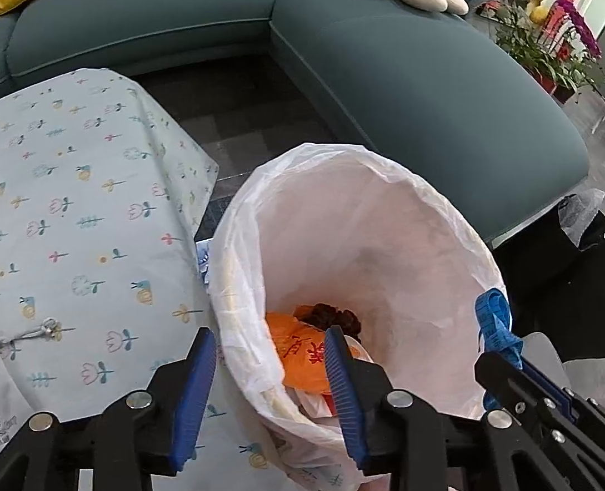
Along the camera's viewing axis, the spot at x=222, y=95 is 101.2 centimetres out.
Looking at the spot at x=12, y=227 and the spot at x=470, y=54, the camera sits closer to the spot at x=12, y=227.
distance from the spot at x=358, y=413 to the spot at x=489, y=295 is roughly 12.1 centimetres
